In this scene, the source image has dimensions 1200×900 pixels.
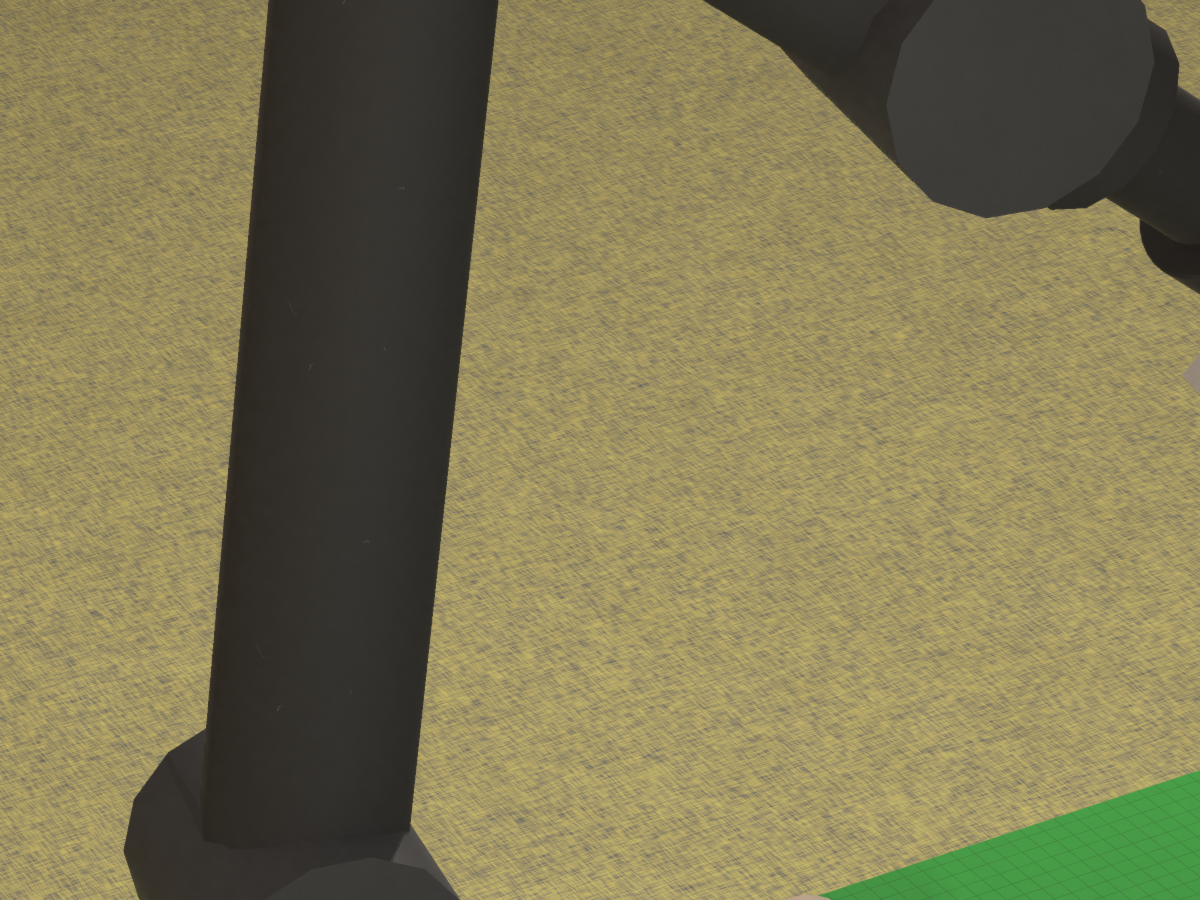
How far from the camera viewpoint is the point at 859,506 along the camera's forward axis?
3.883 m

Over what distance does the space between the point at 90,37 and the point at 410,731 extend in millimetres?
3003

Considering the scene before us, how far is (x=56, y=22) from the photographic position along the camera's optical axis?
465.7 centimetres

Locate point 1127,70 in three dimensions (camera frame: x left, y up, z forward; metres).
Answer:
(-0.165, 0.119, 1.610)

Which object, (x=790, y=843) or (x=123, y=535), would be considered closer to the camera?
(x=790, y=843)

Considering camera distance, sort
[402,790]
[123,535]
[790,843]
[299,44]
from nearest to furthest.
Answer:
[299,44], [402,790], [790,843], [123,535]

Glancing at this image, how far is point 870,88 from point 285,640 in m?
0.260

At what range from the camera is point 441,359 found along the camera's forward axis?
1624mm

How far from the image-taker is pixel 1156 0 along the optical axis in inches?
186.50

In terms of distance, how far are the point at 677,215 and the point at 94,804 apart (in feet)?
3.338

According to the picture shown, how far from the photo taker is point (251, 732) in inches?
65.83

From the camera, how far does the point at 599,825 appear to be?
3486 mm

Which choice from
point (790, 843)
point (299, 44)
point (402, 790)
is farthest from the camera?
point (790, 843)

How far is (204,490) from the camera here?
389.1 centimetres

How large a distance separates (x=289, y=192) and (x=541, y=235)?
269.7cm

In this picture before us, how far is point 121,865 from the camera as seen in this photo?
3434 millimetres

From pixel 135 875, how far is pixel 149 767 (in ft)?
5.905

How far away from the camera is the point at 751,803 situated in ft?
11.525

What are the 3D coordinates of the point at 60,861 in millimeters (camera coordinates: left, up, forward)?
(360, -275, 3437)

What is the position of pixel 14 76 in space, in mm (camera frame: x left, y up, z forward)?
(517, 330, 4552)

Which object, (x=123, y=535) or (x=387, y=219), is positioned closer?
(x=387, y=219)

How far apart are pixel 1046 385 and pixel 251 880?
95.92 inches
